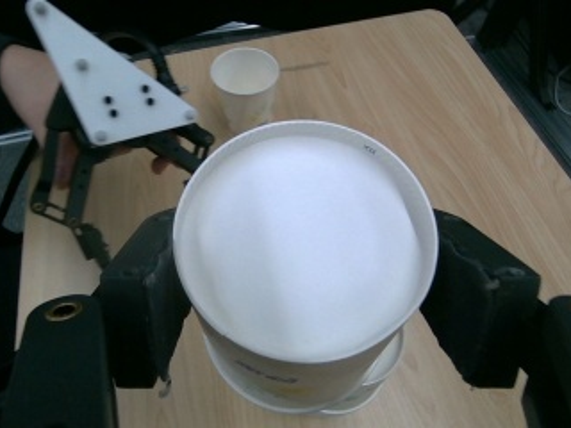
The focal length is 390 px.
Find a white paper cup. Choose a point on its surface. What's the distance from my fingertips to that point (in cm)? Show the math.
Where the fingertips would meet: at (299, 236), depth ≈ 11.2 cm
White paper cup: at (245, 66), depth ≈ 43.5 cm
Forward = object depth − fingertip depth = 43.5 − 11.2 = 32.3 cm
Right of the fingertips ≈ -3.5 cm
Down from the fingertips ≈ -17.2 cm
Straight-line distance = √(forward² + right² + down²) = √(32.3² + (-3.5)² + (-17.2)²) = 36.8 cm
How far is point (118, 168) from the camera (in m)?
0.449
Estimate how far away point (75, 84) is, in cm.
20.7
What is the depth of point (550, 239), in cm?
39.3
